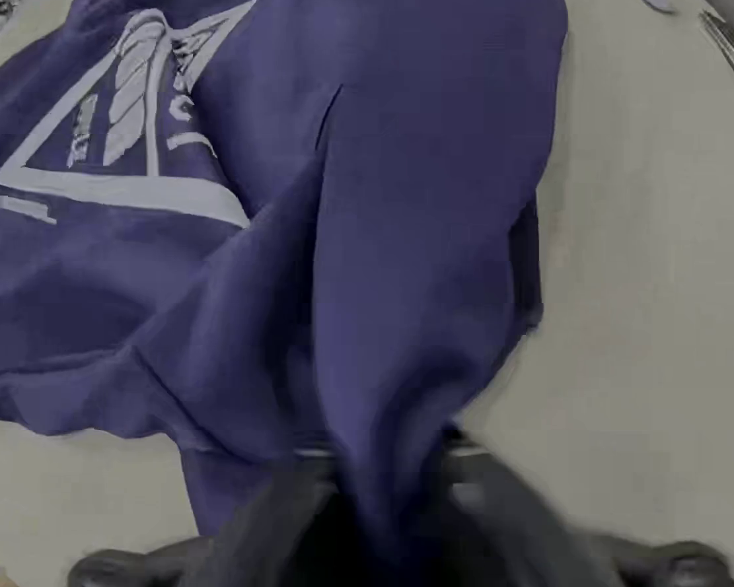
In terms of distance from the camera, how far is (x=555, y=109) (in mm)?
140

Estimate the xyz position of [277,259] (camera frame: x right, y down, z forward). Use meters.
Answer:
(-0.030, -0.011, 0.125)

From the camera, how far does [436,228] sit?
0.12m

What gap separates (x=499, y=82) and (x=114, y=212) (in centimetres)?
18.7

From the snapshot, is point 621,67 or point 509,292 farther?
point 621,67

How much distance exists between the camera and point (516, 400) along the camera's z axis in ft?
0.38

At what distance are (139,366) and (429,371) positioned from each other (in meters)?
0.10

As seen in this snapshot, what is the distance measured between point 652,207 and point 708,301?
46mm

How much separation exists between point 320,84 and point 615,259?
0.486 feet

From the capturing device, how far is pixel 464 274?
0.389 feet

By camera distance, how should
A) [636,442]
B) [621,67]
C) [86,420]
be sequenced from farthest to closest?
[621,67] > [86,420] > [636,442]

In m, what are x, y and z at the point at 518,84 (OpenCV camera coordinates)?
(0.067, -0.093, 0.141)

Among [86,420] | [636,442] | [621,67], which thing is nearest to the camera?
[636,442]

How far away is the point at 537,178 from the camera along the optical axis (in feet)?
0.43

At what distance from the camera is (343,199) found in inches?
4.97

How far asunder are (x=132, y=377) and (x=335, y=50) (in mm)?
173

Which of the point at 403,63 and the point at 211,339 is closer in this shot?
the point at 211,339

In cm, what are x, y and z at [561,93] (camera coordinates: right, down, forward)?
(9.0, -9.3, 14.3)

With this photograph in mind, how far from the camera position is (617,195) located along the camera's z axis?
0.13m

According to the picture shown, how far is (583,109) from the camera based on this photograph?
145mm

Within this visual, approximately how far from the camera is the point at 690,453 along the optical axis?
9.6 cm

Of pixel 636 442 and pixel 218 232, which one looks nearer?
pixel 636 442

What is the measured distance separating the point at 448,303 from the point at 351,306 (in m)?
0.03
